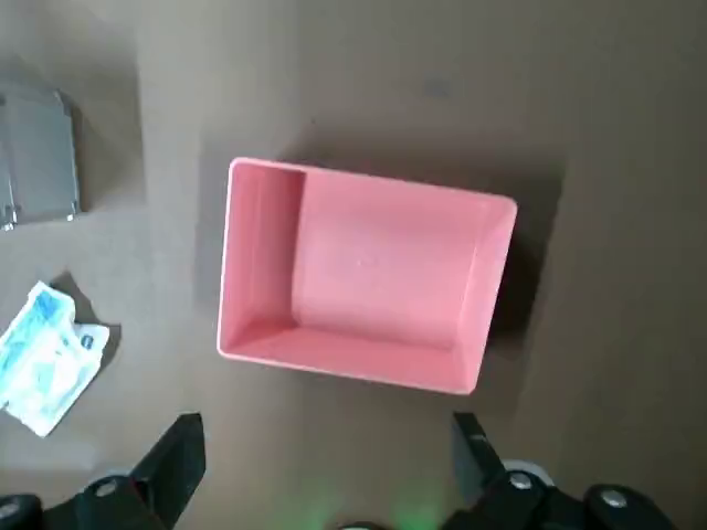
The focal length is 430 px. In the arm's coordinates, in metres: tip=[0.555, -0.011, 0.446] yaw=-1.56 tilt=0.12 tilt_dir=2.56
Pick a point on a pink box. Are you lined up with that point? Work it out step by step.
Pink box: at (361, 276)
Going straight down, the gripper lands at: (370, 239)
Gap right in the picture ≈ -0.013 m
Gap up in the picture ≈ -0.052 m
Picture right, in the arm's axes = (cos(yaw), sin(yaw)) = (cos(-1.56), sin(-1.56)) = (0.011, -1.000)
Picture up, in the arm's axes = (-sin(yaw), cos(yaw)) = (1.000, 0.011)
Move = gap right · picture right + gap up · picture up = -0.013 · (0.011, -1.000) + (-0.052) · (1.000, 0.011) = (-0.052, 0.012) m
New position = tip + move = (0.555, -0.011) + (-0.052, 0.012) = (0.503, 0.001) m
Distance to move = √((-0.052)² + 0.012²) = 0.053 m
Lined up (within 0.02 m)? 0.053 ≥ 0.02, so no
